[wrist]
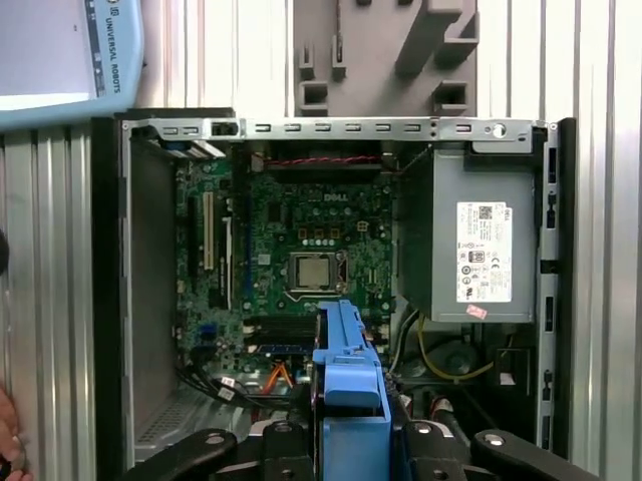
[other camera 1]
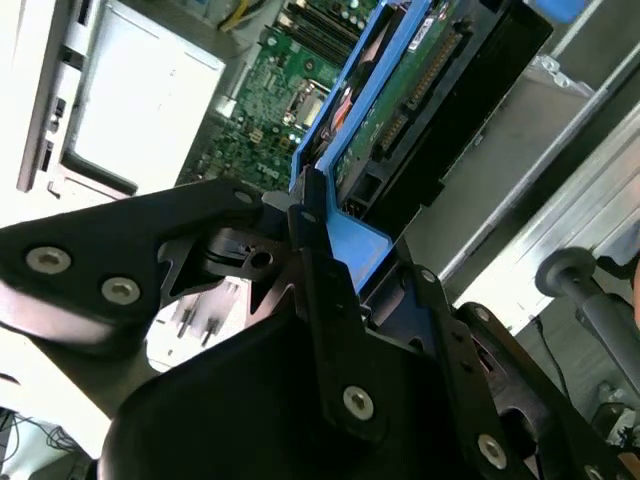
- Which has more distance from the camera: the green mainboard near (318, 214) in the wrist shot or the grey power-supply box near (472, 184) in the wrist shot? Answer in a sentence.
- That would be the green mainboard.
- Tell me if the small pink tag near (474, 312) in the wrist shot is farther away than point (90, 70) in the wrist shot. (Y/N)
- N.
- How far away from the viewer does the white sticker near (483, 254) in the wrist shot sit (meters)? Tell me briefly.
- 0.305m or so.
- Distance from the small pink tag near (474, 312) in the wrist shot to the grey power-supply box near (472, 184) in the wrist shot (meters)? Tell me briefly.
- About 0.098m apart.
